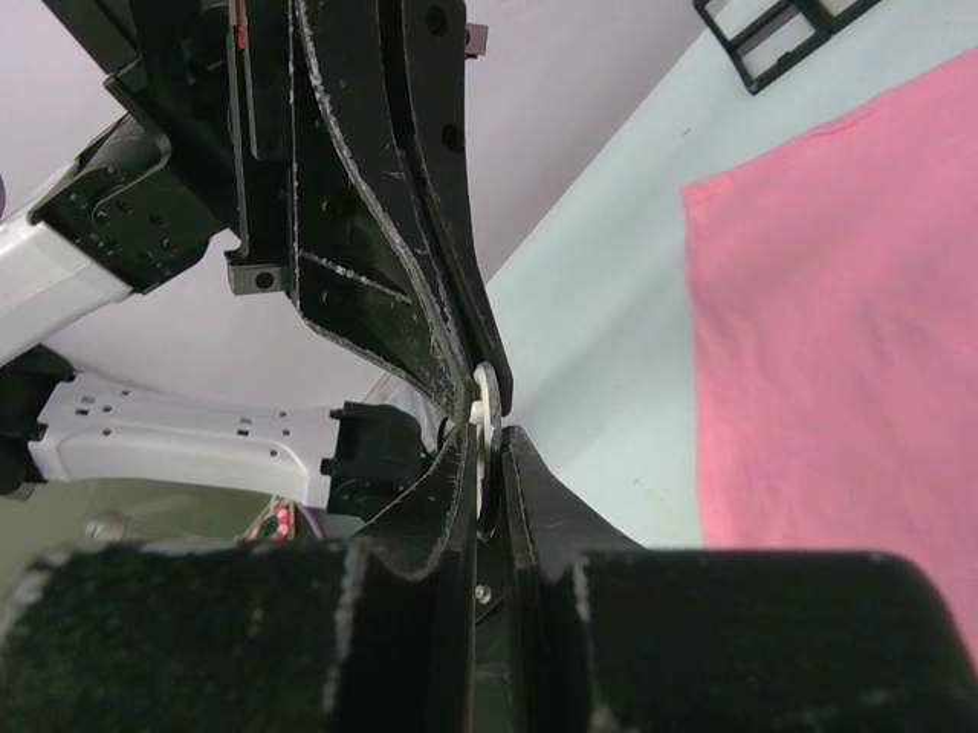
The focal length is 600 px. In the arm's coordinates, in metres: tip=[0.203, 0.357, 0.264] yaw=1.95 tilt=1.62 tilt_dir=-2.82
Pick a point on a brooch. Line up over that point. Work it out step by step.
Brooch: at (486, 400)
Where the gripper would land: (870, 658)
Gap right in the image ≈ 0.006 m, ignoring height (the point only appears left of the landing spot because of the viewpoint)
Gap up in the image ≈ 0.004 m
Image right, in the arm's axes = (cos(yaw), sin(yaw)) = (cos(1.95), sin(1.95)) = (-0.370, 0.929)
Image up, in the arm's axes = (-sin(yaw), cos(yaw)) = (-0.929, -0.370)
Move = gap right * image right + gap up * image up = 0.006 * (-0.370, 0.929) + 0.004 * (-0.929, -0.370) = (-0.006, 0.004) m
Target = tip + move = (0.203, 0.357) + (-0.006, 0.004) = (0.197, 0.361) m
Length of the move = sqrt((-0.006)^2 + 0.004^2) = 0.007 m
Lined up before the move (within 0.02 m)? 0.007 < 0.02, so yes
